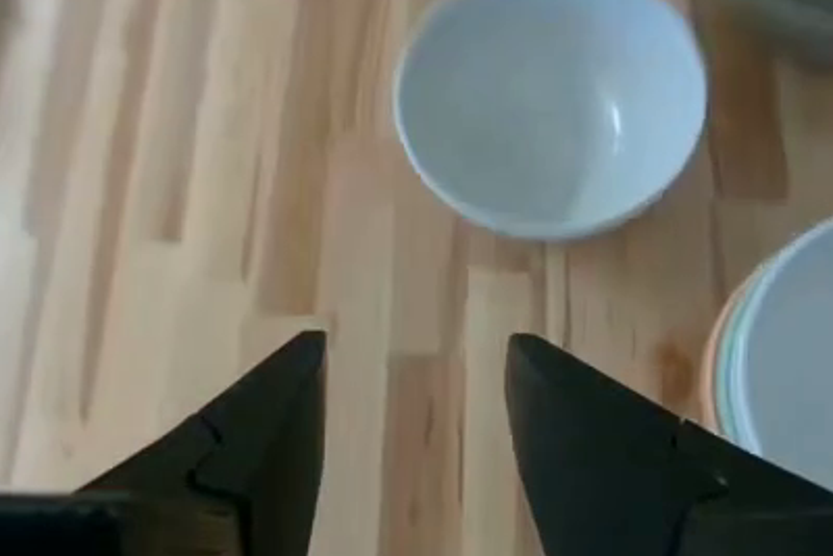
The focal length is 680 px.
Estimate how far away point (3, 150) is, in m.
0.466
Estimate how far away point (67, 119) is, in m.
0.464
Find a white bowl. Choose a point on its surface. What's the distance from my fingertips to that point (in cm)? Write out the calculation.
Where the fingertips would meet: at (429, 367), depth ≈ 11.0 cm
White bowl: at (550, 80), depth ≈ 39.3 cm
Ahead = object depth - fingertip depth = 39.3 - 11.0 = 28.3 cm
Right of the fingertips ≈ 9.7 cm
Down from the fingertips ≈ -11.8 cm
Distance = √(ahead² + right² + down²) = √(28.3² + 9.7² + (-11.8)²) = 32.2 cm
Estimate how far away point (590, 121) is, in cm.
39.2
